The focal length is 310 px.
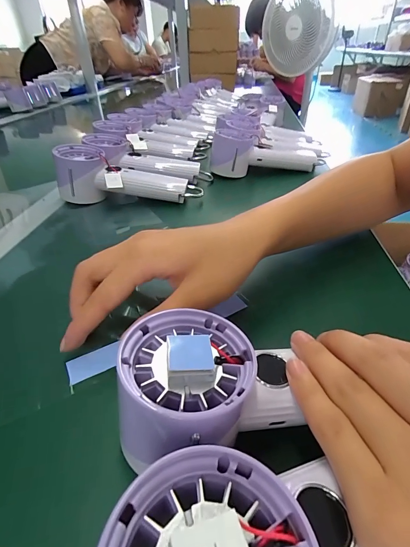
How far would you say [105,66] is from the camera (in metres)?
1.728

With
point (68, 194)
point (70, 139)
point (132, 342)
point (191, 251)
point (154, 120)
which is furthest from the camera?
point (70, 139)

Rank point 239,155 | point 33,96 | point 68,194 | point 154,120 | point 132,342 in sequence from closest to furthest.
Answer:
1. point 132,342
2. point 68,194
3. point 239,155
4. point 154,120
5. point 33,96

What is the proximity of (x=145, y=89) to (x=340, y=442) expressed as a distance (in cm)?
204.9

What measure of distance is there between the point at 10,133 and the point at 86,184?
85.9 cm

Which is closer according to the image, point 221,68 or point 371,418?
point 371,418

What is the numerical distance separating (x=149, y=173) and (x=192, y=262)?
26.7cm

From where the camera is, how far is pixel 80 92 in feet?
4.227

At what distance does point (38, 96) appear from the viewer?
3.561 feet

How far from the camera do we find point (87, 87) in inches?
51.01

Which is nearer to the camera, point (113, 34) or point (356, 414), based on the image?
point (356, 414)

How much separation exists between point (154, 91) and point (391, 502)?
2192 mm

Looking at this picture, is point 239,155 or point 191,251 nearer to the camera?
point 191,251

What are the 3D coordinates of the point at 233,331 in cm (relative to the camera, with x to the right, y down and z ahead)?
(1.5, 3.0, 15.9)

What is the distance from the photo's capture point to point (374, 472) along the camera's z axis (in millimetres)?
106

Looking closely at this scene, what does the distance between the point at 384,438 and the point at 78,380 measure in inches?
6.84

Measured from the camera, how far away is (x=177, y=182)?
0.413 meters

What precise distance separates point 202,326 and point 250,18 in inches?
89.20

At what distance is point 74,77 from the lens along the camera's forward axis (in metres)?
1.271

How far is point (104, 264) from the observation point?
217 millimetres

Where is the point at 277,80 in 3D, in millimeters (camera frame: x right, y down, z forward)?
(437, -1164, 1842)

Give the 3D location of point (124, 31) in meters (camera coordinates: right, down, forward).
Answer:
(-0.495, -1.484, 1.884)

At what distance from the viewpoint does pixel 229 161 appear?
1.535 ft
